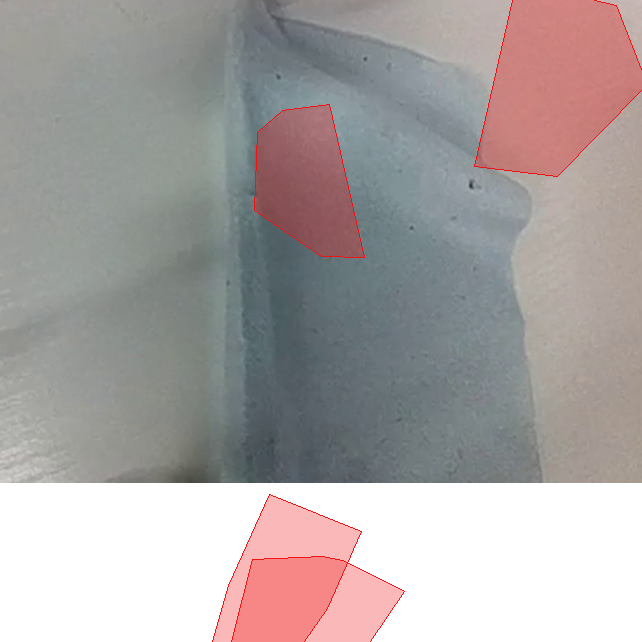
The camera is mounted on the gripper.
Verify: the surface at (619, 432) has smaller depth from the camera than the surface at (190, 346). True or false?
false
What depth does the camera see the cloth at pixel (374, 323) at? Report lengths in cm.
13.3cm
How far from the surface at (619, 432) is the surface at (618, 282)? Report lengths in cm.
4.1cm
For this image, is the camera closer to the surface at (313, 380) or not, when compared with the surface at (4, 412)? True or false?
false
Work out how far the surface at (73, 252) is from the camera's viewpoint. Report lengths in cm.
11.5cm
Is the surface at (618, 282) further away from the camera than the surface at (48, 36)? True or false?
true
